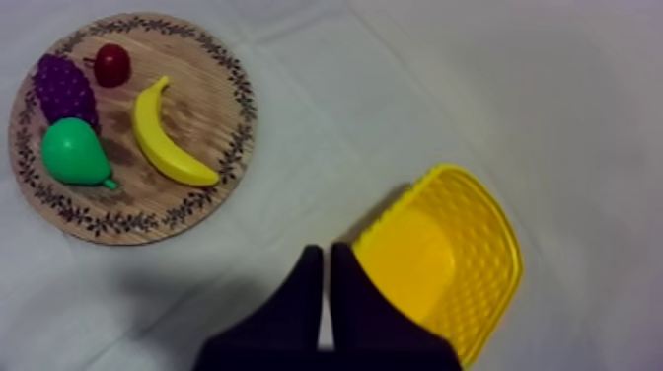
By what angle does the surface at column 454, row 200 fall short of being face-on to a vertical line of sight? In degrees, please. 86
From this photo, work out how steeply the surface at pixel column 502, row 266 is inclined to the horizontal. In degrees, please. 77
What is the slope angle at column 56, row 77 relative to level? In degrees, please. 10
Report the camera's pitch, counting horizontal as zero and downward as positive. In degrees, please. 60
